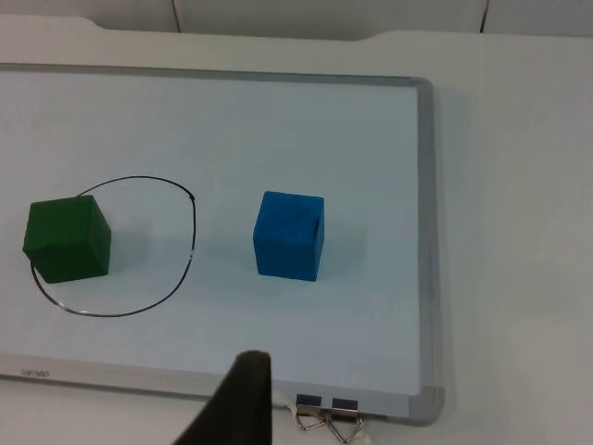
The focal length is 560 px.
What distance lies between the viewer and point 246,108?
0.615m

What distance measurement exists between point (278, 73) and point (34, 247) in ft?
1.115

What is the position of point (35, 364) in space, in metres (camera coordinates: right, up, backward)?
(-0.196, -0.095, -0.430)

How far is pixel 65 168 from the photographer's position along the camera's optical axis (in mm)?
568

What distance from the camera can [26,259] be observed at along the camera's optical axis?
49.6cm

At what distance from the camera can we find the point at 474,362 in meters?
0.419

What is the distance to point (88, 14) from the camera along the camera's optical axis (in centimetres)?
78.2

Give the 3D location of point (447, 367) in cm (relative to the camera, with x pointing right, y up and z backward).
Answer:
(11.2, -9.5, -41.7)

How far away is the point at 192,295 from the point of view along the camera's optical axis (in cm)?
46.3

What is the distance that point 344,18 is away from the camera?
73.2 cm

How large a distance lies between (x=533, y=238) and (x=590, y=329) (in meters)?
0.092

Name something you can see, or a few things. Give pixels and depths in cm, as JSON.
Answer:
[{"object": "green cube", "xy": [67, 240], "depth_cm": 43.9}, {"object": "blue cube", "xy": [289, 235], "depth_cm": 42.8}]

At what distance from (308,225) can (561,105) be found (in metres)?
0.346

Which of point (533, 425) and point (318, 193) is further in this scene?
point (318, 193)

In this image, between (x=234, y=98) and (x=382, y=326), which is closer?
(x=382, y=326)

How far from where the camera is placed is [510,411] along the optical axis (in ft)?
1.296

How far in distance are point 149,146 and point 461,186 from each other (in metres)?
0.314

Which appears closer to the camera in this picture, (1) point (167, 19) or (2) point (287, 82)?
(2) point (287, 82)
